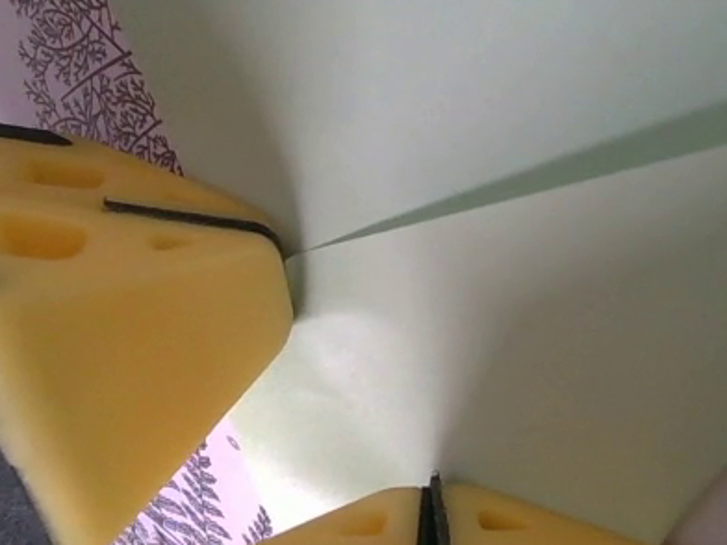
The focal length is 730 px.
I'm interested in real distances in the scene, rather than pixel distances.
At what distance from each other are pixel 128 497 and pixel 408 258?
0.040m

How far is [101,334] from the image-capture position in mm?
74

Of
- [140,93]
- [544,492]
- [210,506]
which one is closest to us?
[544,492]

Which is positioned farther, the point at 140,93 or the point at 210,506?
the point at 210,506

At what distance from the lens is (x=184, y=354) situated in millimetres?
84

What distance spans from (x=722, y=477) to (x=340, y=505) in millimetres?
62

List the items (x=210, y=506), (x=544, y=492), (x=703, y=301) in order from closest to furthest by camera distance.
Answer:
(x=703, y=301) < (x=544, y=492) < (x=210, y=506)

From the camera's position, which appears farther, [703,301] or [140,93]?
[140,93]

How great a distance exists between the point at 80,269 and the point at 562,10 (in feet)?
0.175

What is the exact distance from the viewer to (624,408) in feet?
0.230

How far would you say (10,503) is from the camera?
7.4cm

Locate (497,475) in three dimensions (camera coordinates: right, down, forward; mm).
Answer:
(16, 24, 86)

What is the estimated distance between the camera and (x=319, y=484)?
114mm

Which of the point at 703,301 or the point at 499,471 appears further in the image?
the point at 499,471

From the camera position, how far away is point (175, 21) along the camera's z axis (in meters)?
0.102

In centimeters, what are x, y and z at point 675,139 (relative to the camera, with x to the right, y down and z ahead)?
(2.6, -1.1, 5.8)

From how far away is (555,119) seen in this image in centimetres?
6.5

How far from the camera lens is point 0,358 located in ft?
0.218

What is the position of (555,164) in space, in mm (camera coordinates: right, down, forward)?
(18, -10, 67)

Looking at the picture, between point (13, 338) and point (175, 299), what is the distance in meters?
0.018

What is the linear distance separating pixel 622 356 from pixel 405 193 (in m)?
0.030

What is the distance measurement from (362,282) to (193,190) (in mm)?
30

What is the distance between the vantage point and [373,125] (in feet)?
0.268
